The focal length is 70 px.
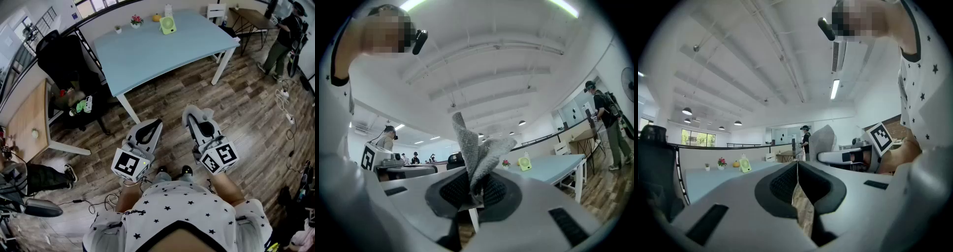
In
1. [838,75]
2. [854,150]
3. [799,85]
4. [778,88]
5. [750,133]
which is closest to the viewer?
[854,150]

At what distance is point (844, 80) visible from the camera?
2417mm

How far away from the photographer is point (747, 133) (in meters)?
5.144

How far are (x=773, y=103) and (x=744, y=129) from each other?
10.604 feet

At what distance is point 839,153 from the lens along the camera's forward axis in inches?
5.52

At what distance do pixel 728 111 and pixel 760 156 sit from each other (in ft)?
17.069

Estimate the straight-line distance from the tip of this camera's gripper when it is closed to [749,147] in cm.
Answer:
152.3

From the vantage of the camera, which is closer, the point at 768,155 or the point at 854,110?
the point at 768,155

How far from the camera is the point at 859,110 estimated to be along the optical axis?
3079 millimetres

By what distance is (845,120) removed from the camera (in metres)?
3.533

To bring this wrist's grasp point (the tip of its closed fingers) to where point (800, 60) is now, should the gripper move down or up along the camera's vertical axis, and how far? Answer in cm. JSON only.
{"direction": "up", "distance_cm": 210.0}

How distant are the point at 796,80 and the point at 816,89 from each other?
3.948 ft

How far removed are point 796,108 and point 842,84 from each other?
282.6cm

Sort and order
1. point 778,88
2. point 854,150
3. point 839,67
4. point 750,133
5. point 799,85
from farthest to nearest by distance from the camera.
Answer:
point 750,133 > point 778,88 > point 799,85 > point 839,67 > point 854,150

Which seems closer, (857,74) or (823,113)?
(857,74)

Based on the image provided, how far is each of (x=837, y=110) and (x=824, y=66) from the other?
7.979 ft

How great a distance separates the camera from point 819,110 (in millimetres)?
4038

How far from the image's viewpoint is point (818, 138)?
18.3cm

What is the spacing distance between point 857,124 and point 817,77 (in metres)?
3.176

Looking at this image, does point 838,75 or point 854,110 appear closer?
point 838,75

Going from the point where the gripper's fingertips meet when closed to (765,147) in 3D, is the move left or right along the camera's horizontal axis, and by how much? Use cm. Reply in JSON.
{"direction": "left", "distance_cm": 74.3}

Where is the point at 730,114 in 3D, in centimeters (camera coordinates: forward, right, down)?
(460.4, -499.6, -80.9)

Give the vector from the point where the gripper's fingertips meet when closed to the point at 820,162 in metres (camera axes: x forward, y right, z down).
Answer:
(0.052, 0.052, 0.039)

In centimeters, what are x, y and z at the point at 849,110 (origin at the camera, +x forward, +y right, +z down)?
(353.7, 295.2, -74.3)

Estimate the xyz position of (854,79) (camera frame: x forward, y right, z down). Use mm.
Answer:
(2241, 2369, -1789)

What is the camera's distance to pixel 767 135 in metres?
5.781

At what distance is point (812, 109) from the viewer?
4165mm
